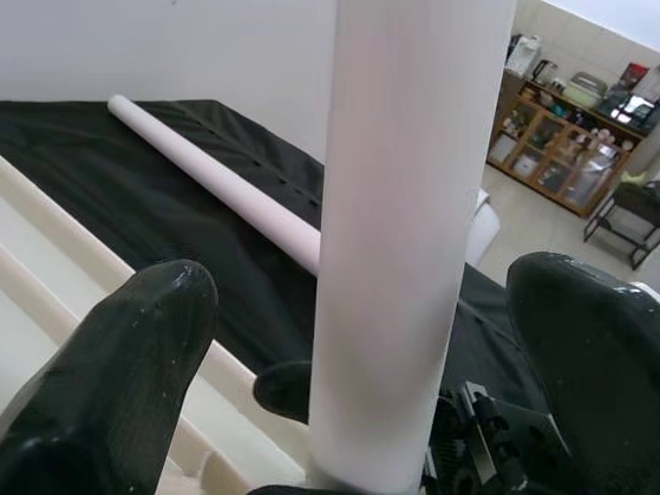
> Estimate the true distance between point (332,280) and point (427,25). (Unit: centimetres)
Close to 5.7 cm.
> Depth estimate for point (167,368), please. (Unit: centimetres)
That's 7.4 cm.
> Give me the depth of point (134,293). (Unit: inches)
The depth is 3.0 in.
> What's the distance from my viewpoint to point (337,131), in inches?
Looks like 4.1 in.
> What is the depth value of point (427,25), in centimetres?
Close to 9.0 cm.
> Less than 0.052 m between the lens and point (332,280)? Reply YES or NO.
NO
